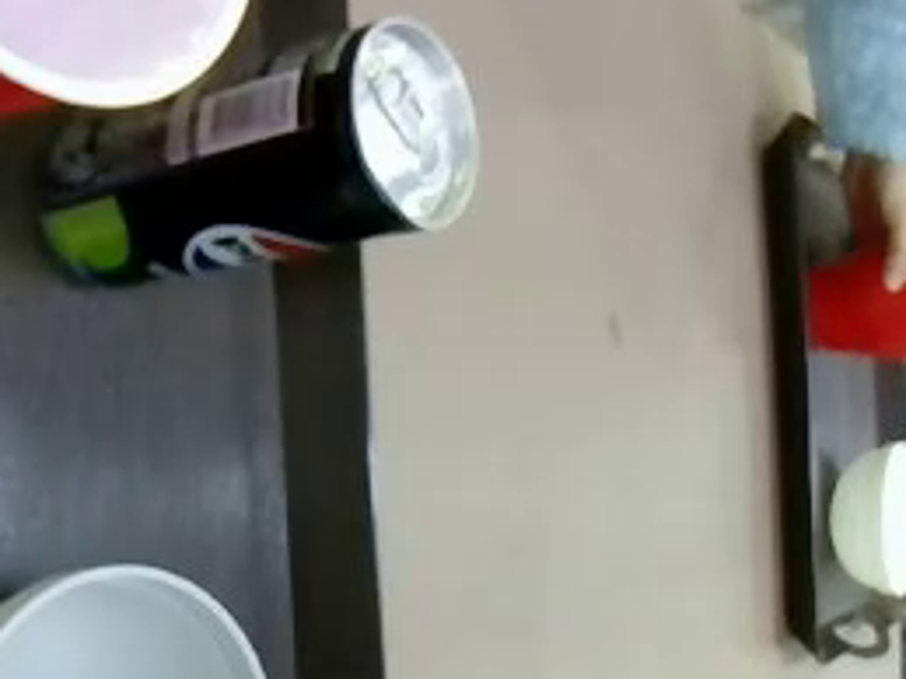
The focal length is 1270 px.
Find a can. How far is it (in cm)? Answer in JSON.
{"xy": [344, 145], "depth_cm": 29.2}
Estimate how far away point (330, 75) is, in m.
0.291
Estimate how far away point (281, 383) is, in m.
0.430
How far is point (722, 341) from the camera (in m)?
0.775
